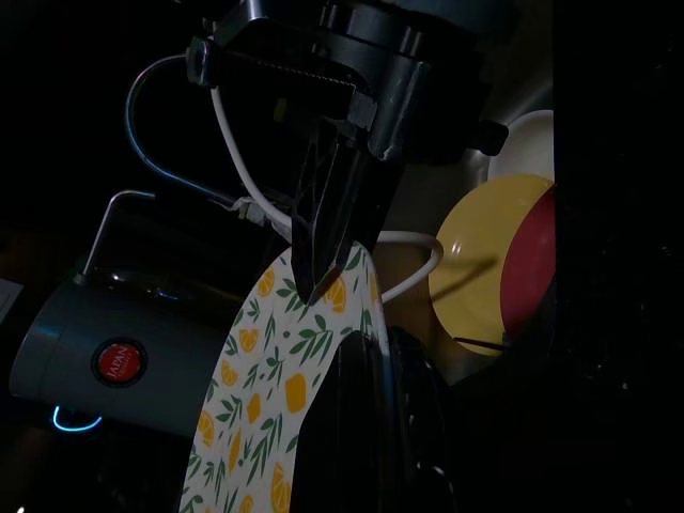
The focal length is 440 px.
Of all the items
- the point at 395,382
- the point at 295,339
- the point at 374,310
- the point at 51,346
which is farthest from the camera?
the point at 51,346

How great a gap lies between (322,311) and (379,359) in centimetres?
7.0

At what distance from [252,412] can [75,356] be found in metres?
0.320

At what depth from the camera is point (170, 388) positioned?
1.438 ft

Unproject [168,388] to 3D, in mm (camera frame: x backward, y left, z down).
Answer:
(-438, 181, 134)

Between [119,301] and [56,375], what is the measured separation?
8.7 cm

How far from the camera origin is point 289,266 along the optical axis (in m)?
0.197

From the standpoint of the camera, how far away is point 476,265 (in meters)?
0.508

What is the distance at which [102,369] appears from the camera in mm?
419

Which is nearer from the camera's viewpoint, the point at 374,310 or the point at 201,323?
the point at 374,310

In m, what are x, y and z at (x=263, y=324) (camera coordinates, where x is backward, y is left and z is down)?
(-0.207, 0.040, 0.032)

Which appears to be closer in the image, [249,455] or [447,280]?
[249,455]

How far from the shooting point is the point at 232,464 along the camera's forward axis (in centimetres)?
18.9

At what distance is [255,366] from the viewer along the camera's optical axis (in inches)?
7.87

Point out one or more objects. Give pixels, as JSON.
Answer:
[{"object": "yellow plate", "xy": [487, 280]}]

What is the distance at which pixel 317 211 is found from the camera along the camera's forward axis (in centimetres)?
15.9

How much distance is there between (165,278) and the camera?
492 millimetres

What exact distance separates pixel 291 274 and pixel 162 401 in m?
0.327
